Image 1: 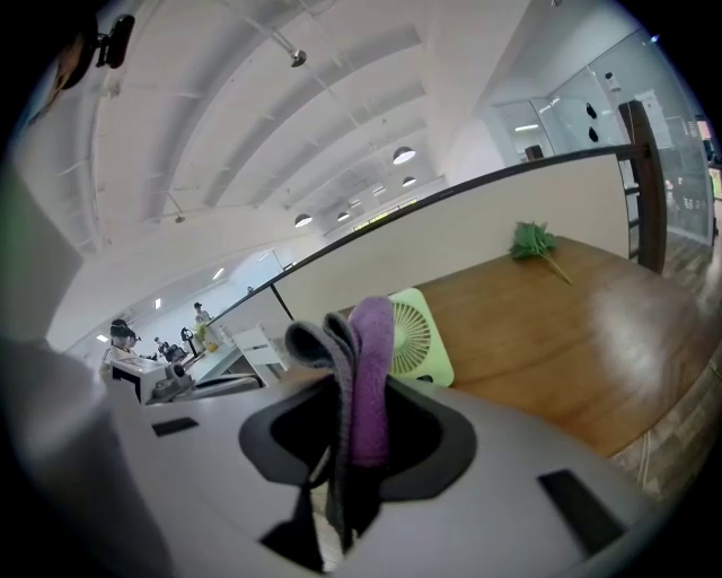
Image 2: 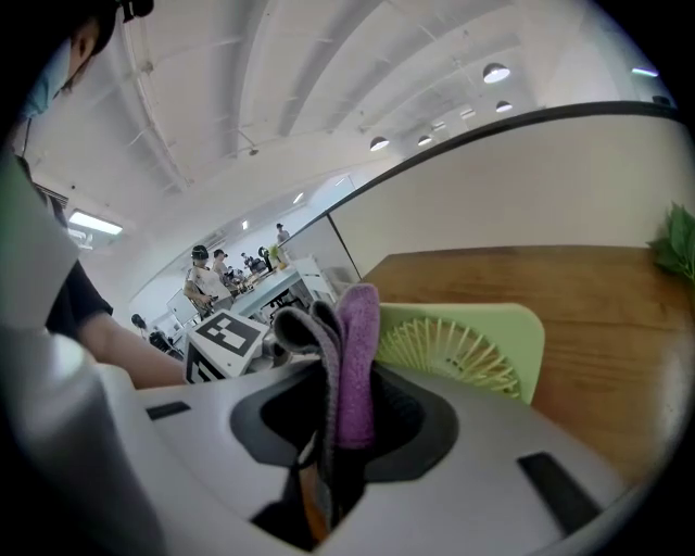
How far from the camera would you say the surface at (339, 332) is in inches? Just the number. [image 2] 3.9
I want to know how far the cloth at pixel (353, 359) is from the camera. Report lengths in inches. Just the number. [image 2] 3.7
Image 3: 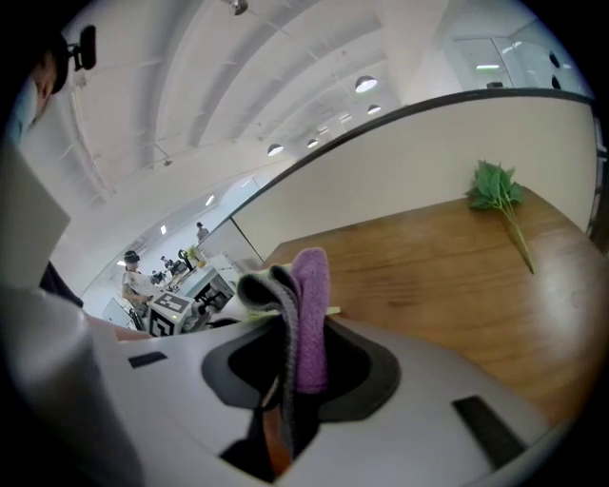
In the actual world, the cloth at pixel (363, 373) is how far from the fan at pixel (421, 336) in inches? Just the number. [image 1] 6.9
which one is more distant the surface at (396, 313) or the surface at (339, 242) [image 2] surface at (339, 242)
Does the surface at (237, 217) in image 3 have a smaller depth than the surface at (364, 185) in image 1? Yes
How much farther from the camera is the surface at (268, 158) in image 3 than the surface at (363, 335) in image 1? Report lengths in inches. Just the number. 186.6
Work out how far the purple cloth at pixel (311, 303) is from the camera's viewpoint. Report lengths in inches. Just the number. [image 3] 3.8
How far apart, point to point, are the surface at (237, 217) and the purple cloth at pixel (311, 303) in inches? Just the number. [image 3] 32.5
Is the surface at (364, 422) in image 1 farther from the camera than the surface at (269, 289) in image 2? No
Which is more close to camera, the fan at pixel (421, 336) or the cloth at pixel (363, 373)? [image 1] cloth
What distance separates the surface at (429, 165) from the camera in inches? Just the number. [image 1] 182.1
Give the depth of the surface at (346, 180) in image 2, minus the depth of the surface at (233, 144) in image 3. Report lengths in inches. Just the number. 41.3
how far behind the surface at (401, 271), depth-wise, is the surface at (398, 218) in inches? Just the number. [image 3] 5.5
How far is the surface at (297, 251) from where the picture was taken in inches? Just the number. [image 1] 211.7
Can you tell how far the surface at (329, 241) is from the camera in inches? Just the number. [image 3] 19.0
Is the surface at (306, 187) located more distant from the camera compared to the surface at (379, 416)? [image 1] Yes
